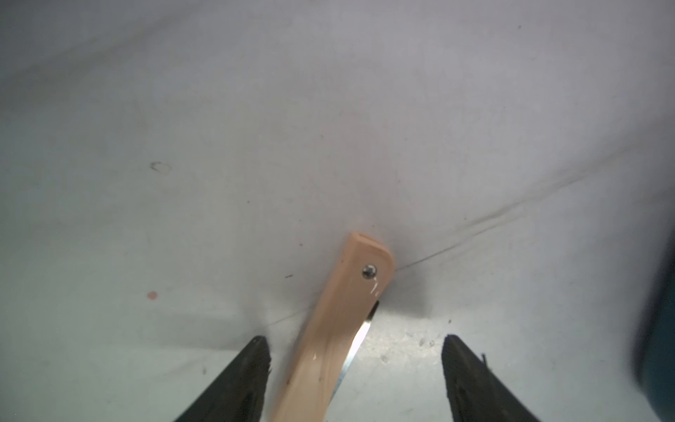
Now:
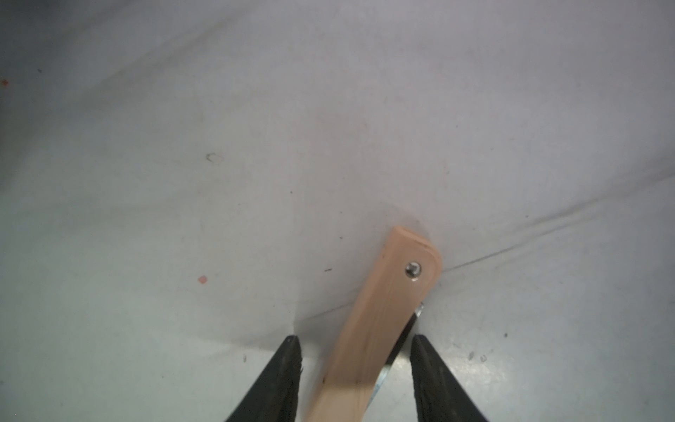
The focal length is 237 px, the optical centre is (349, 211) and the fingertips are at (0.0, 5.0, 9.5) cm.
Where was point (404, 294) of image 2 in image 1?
[362, 293]
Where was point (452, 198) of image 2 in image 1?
[402, 205]
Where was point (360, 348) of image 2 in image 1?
[322, 348]
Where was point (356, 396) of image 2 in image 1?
[319, 392]
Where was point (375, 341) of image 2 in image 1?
[336, 340]
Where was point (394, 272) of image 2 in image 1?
[352, 274]
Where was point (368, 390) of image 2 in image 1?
[331, 385]
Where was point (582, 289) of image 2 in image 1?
[508, 278]
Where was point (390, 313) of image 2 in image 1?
[349, 312]
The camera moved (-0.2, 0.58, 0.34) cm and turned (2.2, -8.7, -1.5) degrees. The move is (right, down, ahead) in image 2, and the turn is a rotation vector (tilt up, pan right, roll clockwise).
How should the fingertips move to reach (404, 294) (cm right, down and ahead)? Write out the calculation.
Same point in image 1: (362, 293)
Lens distortion: small
Corrected for the turn = (362, 293) rotated by (-2.2, 8.7, 1.5) degrees = (397, 306)
Parallax in y = 306 - 294 = 12 px
Pixels from centre = 306 - 211 = 95 px
Depth = (focal length · move down - pixels from centre · move ahead) / parallax = (237 · 0.58 - 95 · 0.34) / 12 = (137.46 - 32.3) / 12 = 105.16 / 12 = 8.8 cm
Right of the camera ≈ 2.0 cm
Down from the camera ≈ 2.8 cm
Offset = (right, down, depth) - fingertips = (2.0, 2.8, 8.8) - (0.0, 5.0, 9.5) = (2.0, -2.2, -0.7) cm
Would closing now pinch that exact spot? no
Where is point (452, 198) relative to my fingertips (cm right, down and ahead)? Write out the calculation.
Same point in image 1: (402, 205)
Lens distortion: small
Corrected for the turn = (402, 205) rotated by (-2.2, 8.7, 1.5) degrees = (441, 216)
Parallax in y = 216 - 198 = 18 px
Pixels from centre = 216 - 211 = 5 px
Depth = (focal length · move down - pixels from centre · move ahead) / parallax = (237 · 0.58 - 5 · 0.34) / 18 = (137.46 - 1.7) / 18 = 135.76 / 18 = 7.5 cm
Right of the camera = (x - centre x) · depth / focal length = (452 - 349) · 7.5 / 237 = 3.3 cm
Down from the camera = (y - centre y) · depth / focal length = (198 - 211) · 7.5 / 237 = -0.4 cm
Offset = (right, down, depth) - fingertips = (3.3, -0.4, 7.5) - (0.0, 5.0, 9.5) = (3.3, -5.4, -2.0) cm
Would closing now pinch that exact spot? no
